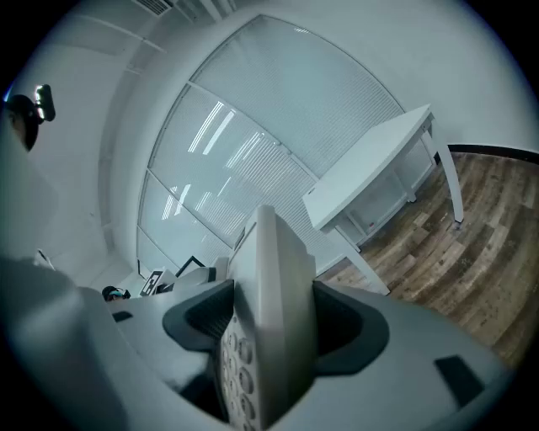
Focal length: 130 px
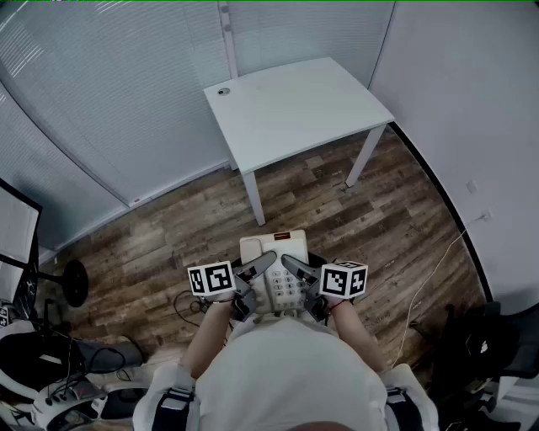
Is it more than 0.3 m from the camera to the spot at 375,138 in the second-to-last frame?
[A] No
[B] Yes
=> [B]
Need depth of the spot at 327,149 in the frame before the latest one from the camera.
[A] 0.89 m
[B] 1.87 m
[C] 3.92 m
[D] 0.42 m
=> [A]
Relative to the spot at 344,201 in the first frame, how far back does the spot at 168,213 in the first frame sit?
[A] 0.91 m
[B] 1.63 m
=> [A]
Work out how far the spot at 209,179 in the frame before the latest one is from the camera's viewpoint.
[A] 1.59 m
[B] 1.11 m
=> [B]
